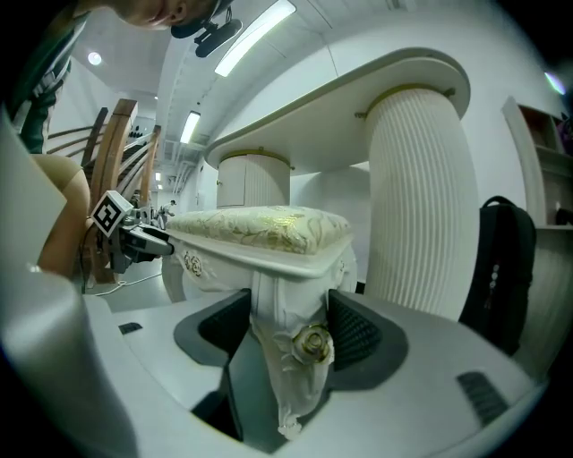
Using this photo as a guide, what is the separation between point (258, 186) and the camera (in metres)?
0.590

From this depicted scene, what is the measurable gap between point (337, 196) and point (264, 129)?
1.971 feet

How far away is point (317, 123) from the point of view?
38.7cm

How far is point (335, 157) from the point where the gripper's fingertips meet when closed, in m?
0.695

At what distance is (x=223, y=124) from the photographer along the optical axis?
1.471m

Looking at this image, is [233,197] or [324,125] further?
[233,197]

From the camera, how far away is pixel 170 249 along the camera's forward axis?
0.229m

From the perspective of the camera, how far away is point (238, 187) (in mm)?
583

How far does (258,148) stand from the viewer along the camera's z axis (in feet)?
1.774

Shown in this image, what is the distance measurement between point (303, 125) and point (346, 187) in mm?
513

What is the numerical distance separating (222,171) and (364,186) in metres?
0.788

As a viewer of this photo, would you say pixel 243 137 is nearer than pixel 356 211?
Yes

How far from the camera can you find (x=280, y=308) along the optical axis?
0.094 m

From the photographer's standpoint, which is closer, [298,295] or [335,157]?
[298,295]

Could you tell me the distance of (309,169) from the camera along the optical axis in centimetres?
76.9

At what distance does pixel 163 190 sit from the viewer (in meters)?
4.060

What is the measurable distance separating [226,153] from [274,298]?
0.680 metres

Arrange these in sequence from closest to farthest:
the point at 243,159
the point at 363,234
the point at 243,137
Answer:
the point at 243,137
the point at 243,159
the point at 363,234

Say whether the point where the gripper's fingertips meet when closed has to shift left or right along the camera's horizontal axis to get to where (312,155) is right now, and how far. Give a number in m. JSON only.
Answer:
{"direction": "right", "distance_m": 0.131}

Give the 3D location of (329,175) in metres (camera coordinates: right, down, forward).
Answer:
(0.285, -0.340, 0.849)

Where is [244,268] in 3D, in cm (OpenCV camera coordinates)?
(-3.5, 3.5, 10.7)

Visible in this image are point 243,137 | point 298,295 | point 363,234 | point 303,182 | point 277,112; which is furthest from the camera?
point 303,182

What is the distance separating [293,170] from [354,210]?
1.443 feet

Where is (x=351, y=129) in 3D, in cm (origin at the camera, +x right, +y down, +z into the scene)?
(22.7, -34.6, 39.2)

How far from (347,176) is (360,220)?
0.938 ft

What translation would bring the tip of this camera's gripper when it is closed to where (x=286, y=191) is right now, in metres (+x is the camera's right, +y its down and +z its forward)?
(0.001, -0.231, 0.572)
